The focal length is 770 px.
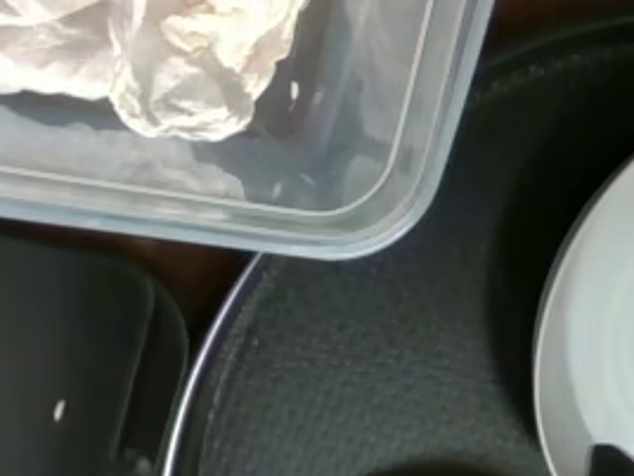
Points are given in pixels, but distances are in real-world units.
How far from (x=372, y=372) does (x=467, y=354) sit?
0.114ft

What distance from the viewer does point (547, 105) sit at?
25.2 centimetres

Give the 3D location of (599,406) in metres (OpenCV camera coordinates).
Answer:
(0.106, 0.063, 0.281)

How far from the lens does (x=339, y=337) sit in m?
0.260

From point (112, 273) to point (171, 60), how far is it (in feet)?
0.254

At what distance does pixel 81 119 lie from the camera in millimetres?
212

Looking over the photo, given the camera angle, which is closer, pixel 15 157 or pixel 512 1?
pixel 15 157

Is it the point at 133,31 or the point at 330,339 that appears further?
the point at 330,339

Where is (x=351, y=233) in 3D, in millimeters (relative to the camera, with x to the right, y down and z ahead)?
(7, -1, 145)

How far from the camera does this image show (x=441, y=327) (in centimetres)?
26.6

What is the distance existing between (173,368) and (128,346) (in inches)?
0.62

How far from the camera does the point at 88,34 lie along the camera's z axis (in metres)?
0.201

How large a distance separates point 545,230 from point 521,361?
0.159ft

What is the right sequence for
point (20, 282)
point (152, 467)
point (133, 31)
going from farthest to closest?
point (152, 467) > point (20, 282) > point (133, 31)

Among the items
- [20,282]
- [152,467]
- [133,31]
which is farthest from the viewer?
[152,467]

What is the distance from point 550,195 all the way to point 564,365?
6.3 centimetres

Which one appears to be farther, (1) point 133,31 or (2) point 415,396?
(2) point 415,396

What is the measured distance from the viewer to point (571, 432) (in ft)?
0.910

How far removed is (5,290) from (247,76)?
99mm

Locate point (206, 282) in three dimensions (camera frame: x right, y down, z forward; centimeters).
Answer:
(-3.4, 1.4, 24.9)

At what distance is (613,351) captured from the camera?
27.6cm

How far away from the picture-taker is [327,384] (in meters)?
0.263

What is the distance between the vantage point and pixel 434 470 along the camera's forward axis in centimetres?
27.8
